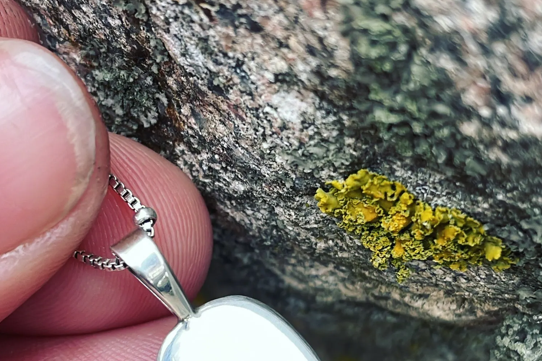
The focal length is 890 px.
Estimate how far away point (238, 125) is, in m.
0.07
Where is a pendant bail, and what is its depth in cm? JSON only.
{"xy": [153, 271], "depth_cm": 7.3}
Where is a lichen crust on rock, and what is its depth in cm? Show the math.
Location: (409, 225)
Edges: (317, 191), (512, 264)
Size in pixels = sqrt((512 - 317)^2 + (264 - 191)^2) = 208 px
Actual size: about 1.6 cm
Distance = focal length * actual size / size in pixels = 890 * 1.6 / 208 = 6.8 cm
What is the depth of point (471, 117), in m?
0.06
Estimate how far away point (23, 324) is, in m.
0.08
